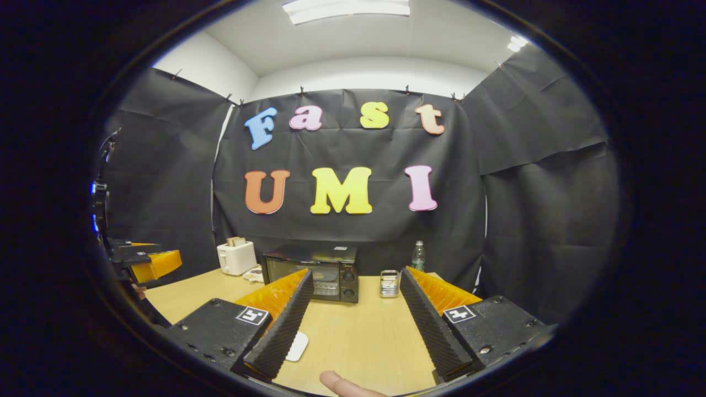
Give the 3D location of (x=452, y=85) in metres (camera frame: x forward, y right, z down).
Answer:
(1.209, 0.989, -1.349)

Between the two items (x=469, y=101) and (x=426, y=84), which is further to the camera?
(x=426, y=84)

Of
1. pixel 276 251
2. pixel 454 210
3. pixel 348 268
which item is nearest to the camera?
pixel 348 268

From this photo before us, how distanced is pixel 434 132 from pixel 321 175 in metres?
0.840

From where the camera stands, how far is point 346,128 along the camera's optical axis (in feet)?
3.601

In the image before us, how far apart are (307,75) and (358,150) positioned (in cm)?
131.3

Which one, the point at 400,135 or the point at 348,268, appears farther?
the point at 400,135

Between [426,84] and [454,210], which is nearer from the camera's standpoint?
[454,210]

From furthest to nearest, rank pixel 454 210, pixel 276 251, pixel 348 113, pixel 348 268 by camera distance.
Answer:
pixel 348 113
pixel 454 210
pixel 276 251
pixel 348 268

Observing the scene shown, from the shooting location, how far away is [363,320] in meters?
0.434

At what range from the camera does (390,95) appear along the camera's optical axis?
1.133 metres

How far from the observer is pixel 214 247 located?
0.805m

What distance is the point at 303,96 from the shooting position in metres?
1.127

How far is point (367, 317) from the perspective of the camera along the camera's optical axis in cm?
44.7

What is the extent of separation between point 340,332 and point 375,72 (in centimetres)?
214.2

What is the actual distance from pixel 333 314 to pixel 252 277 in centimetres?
46.3

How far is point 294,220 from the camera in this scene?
1000mm

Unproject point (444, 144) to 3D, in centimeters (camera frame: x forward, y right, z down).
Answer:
(102.1, 59.9, -44.0)

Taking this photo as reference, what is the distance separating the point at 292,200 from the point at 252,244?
0.390 m

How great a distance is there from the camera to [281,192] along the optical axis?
3.323 ft

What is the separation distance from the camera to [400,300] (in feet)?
1.823

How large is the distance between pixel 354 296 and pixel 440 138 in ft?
3.812

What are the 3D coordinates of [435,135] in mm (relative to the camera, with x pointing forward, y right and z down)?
(1056, 558, -524)
